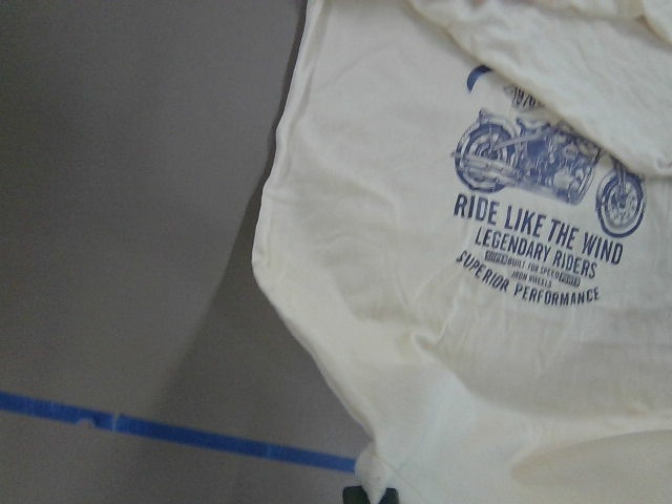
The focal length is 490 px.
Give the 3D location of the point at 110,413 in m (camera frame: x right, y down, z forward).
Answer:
(-0.139, 0.098, 0.301)

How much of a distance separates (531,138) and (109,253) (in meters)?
0.302

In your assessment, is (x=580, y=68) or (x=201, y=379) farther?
(x=580, y=68)

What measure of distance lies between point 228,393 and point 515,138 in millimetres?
271

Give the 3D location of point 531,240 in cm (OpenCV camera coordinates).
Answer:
(15.0, -1.1, 37.5)

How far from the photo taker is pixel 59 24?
27.4 cm

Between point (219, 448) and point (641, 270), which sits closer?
point (219, 448)

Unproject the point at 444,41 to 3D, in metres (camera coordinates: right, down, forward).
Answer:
(0.074, -0.147, 0.336)

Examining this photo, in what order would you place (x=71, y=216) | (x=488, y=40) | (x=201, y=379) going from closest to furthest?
(x=71, y=216), (x=201, y=379), (x=488, y=40)

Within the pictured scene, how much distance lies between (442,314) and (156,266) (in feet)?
0.646

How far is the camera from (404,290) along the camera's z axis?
33.9 cm

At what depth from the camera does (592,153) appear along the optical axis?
377mm

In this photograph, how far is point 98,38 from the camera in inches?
11.04

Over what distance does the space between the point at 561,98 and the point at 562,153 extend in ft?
0.134

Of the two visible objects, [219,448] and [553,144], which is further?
[553,144]

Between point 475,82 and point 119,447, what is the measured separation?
1.113ft

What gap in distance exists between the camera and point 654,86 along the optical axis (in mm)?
384

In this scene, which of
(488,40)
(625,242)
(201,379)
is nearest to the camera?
(201,379)

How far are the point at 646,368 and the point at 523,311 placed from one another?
0.129 m

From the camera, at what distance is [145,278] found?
0.983 ft

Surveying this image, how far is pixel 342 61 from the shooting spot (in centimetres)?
32.0

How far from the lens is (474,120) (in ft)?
1.146

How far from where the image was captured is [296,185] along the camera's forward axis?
0.315 metres
